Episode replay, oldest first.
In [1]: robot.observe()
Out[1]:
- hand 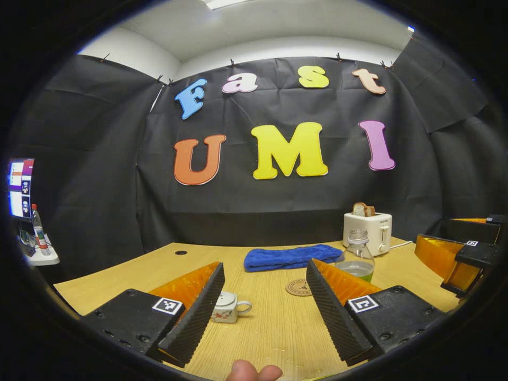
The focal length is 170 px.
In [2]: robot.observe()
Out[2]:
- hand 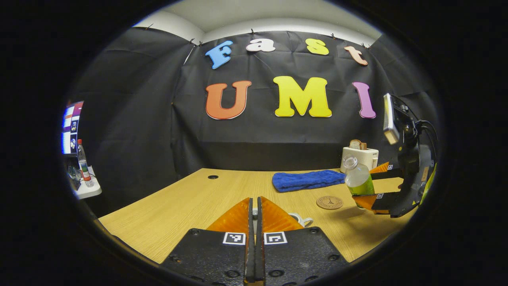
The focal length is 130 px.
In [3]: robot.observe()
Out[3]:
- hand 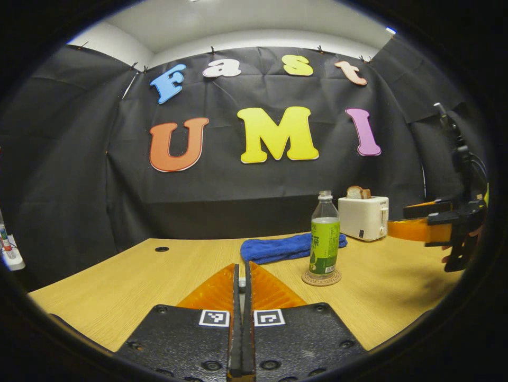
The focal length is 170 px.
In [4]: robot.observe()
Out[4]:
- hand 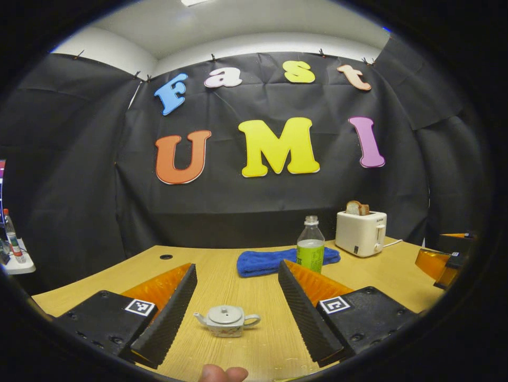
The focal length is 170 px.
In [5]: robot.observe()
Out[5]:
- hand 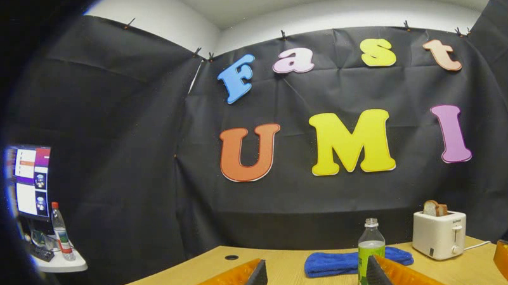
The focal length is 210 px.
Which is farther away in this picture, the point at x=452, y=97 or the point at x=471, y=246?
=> The point at x=452, y=97.
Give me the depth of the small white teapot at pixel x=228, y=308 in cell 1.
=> 8.0in.
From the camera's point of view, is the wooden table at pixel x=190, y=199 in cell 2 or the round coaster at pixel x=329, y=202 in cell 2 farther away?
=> The wooden table.
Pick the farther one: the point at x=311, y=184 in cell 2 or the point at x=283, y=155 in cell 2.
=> The point at x=283, y=155 in cell 2.
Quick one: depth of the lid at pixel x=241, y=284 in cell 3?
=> 4.1in.
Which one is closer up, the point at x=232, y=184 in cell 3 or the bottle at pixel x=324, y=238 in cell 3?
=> The bottle at pixel x=324, y=238 in cell 3.
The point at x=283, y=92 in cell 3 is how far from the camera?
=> 28.3in.
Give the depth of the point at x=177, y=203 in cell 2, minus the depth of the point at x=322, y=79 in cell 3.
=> -16.2in.
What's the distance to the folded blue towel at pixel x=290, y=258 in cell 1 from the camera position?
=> 19.2in.
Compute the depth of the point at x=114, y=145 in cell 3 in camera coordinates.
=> 25.4in.
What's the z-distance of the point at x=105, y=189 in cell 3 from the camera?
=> 24.1in.
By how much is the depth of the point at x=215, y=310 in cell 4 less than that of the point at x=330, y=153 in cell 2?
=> 17.9in.
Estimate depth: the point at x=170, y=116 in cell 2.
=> 28.8in.
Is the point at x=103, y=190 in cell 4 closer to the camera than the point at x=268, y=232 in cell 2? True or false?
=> False.
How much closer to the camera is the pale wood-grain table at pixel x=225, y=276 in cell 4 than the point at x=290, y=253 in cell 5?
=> 9.7in.
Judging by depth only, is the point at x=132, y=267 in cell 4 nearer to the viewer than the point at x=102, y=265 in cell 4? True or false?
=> True.
